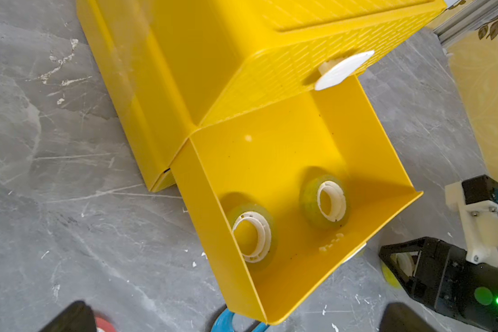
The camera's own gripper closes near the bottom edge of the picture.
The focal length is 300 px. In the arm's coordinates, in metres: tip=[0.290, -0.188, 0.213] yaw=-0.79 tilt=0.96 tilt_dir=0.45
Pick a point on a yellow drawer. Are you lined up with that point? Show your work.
Yellow drawer: pixel (250, 160)
Spot straight below the gripper: (133, 301)
Gap right in the image: about 0.078 m
Gap up in the image: about 0.110 m
Image right, in the arm's axes = (cos(yaw), sin(yaw)) = (cos(-0.79), sin(-0.79)) = (0.704, -0.710)
Image up, in the arm's axes = (-sin(yaw), cos(yaw)) = (0.710, 0.704)
Move = gap right * image right + gap up * image up = 0.078 * (0.704, -0.710) + 0.110 * (0.710, 0.704) = (0.133, 0.022) m
New position = tip + move = (0.290, -0.188) + (0.133, 0.022) = (0.423, -0.166) m
Length of the move = sqrt(0.133^2 + 0.022^2) = 0.135 m
Lined up (within 0.02 m)? 0.135 >= 0.02, so no
